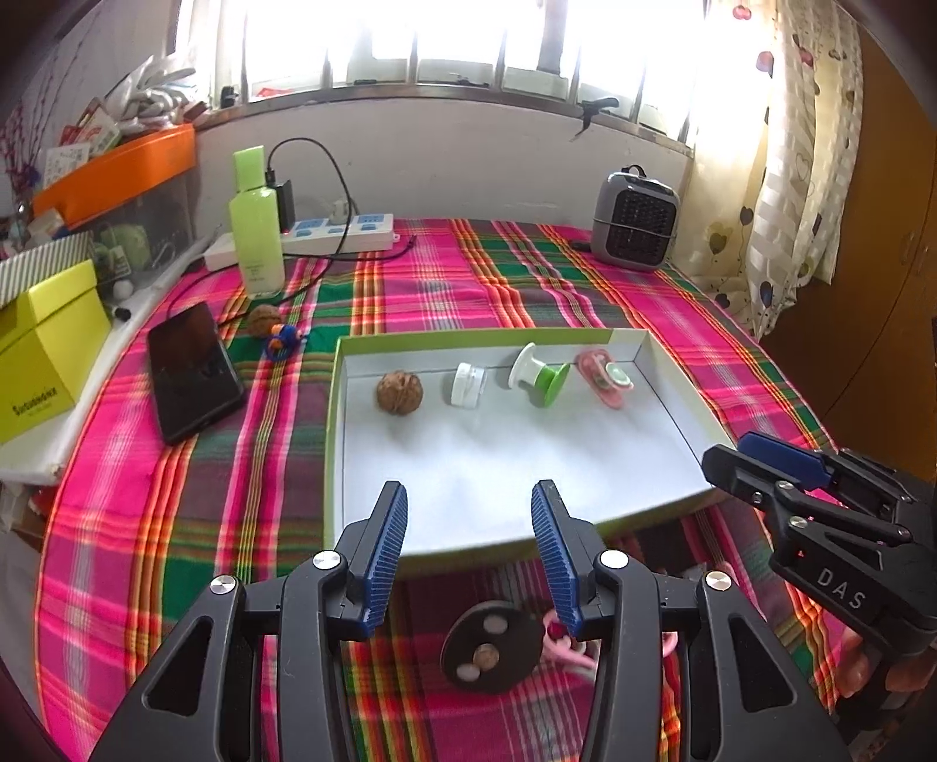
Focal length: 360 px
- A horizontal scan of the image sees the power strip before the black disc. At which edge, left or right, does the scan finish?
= right
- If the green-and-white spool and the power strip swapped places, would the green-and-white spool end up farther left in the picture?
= yes
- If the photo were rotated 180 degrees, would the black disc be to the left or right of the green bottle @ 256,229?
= left
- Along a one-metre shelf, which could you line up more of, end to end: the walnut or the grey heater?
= the walnut
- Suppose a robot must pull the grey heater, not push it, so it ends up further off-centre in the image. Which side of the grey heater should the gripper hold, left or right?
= right
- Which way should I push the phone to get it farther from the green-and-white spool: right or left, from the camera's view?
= left
